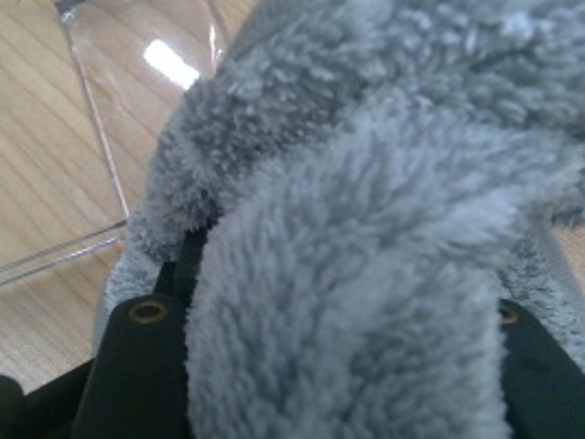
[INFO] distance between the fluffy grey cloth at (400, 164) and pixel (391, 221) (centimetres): 0.8
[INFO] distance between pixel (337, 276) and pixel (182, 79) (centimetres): 9.7
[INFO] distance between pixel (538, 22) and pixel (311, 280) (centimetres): 4.4
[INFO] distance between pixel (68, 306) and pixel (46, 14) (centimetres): 9.2
